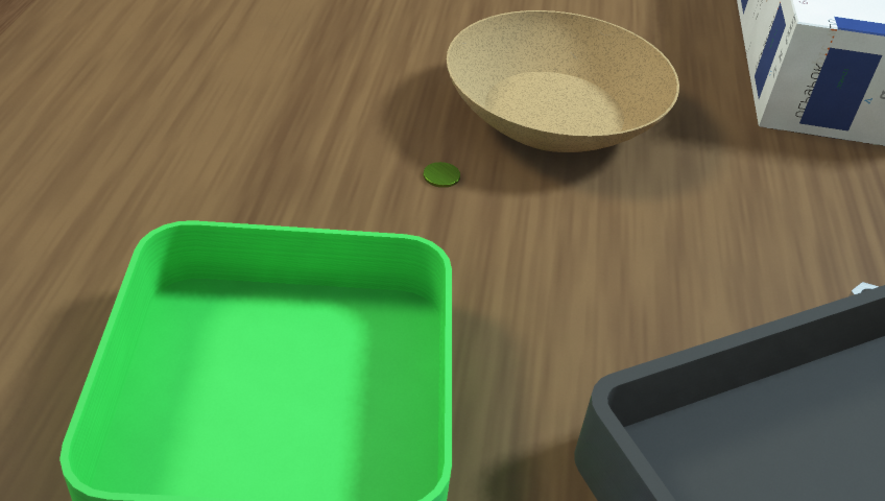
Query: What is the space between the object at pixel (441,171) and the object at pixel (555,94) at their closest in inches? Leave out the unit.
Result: 1.1
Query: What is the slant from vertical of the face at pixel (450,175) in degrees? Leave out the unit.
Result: 90
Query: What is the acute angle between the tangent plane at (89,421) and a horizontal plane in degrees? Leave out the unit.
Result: 90
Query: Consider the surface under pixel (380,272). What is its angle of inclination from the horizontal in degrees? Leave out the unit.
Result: 90
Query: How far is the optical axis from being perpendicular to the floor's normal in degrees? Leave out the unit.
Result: 42
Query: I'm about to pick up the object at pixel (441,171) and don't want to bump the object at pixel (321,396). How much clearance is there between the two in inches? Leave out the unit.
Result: 3.0
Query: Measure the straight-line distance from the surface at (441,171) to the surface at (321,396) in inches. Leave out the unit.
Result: 6.1
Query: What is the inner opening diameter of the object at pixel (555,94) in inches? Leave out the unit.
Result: 4.8
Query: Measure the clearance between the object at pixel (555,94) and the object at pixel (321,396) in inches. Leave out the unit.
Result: 4.0
